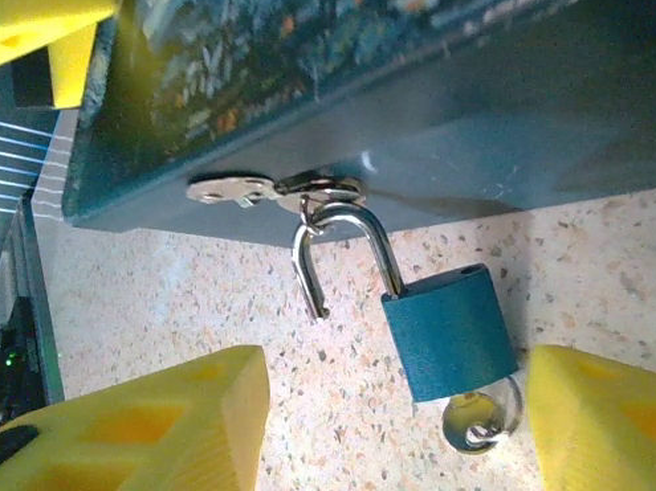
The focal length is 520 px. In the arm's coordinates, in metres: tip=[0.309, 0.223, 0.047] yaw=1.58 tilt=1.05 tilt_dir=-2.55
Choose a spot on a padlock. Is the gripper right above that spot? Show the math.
Padlock: pixel (449, 332)
Going straight down, the gripper lands at: (464, 370)
Gap right in the image ≈ -0.001 m
Gap up in the image ≈ 0.008 m
Image right, in the arm's axes = (cos(yaw), sin(yaw)) = (cos(1.58), sin(1.58)) = (-0.009, 1.000)
Image up, in the arm's axes = (-sin(yaw), cos(yaw)) = (-1.000, -0.009)
Move = gap right × image right + gap up × image up = -0.001 × (-0.009, 1.000) + 0.008 × (-1.000, -0.009) = (-0.008, -0.001) m
New position = tip + move = (0.309, 0.223) + (-0.008, -0.001) = (0.301, 0.222) m
Distance to move = √((-0.008)² + (-0.001)²) = 0.008 m
Lined up (within 0.02 m)? 0.008 < 0.02, so yes
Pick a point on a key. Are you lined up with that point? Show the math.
Key: pixel (480, 422)
Going straight down, the gripper lands at: (464, 370)
Gap right in the image ≈ -0.007 m, after correcting for the viewing angle (in raw pixels, the point is right of the landing spot)
Gap up in the image ≈ -0.011 m
Image right, in the arm's axes = (cos(yaw), sin(yaw)) = (cos(1.58), sin(1.58)) = (-0.009, 1.000)
Image up, in the arm's axes = (-sin(yaw), cos(yaw)) = (-1.000, -0.009)
Move = gap right × image right + gap up × image up = -0.007 × (-0.009, 1.000) + (-0.011) × (-1.000, -0.009) = (0.011, -0.007) m
New position = tip + move = (0.309, 0.223) + (0.011, -0.007) = (0.320, 0.216) m
Distance to move = √(0.011² + (-0.007)²) = 0.013 m
Lined up (within 0.02 m)? 0.013 < 0.02, so yes
